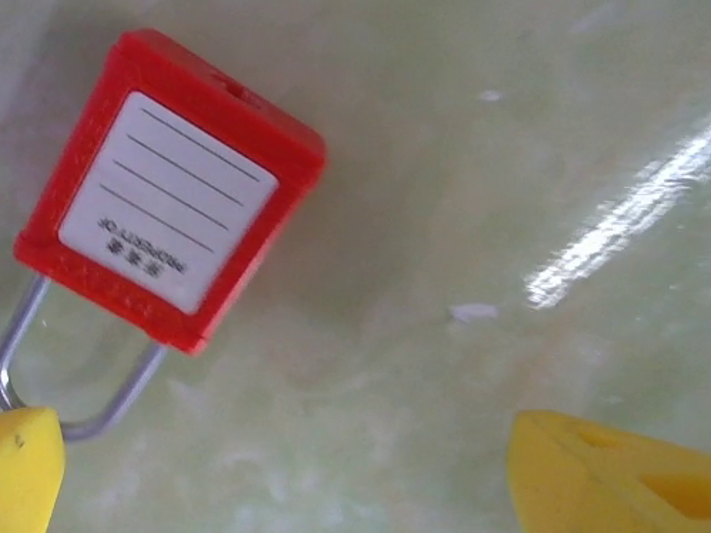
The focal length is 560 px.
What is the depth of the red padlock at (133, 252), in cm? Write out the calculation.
Actual span ~ 3.7 cm
Endpoints: (41, 193), (224, 311)
Apparent span = sqrt((224 - 41)**2 + (311 - 193)**2) = 218 px
Distance from the camera = focal length * actual span / apparent span = 560 * 3.7 / 218 = 9.5 cm
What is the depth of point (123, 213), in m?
0.094
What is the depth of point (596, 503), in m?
0.068
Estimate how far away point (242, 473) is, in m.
0.140
